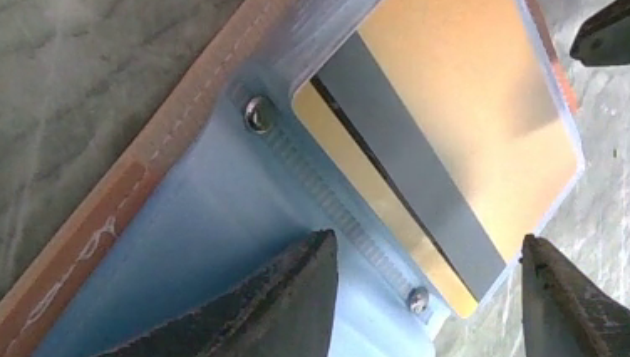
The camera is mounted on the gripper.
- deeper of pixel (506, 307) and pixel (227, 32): Pixel (506, 307)
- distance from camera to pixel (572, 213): 247 millimeters
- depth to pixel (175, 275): 131 millimeters
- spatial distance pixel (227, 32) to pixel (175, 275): 43 millimeters
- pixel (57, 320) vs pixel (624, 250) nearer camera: Pixel (57, 320)
